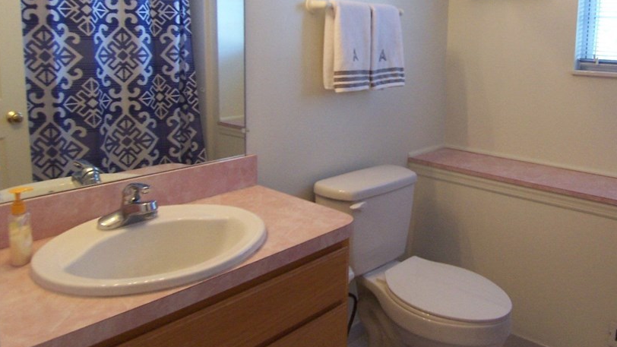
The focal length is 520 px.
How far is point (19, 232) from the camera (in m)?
1.12
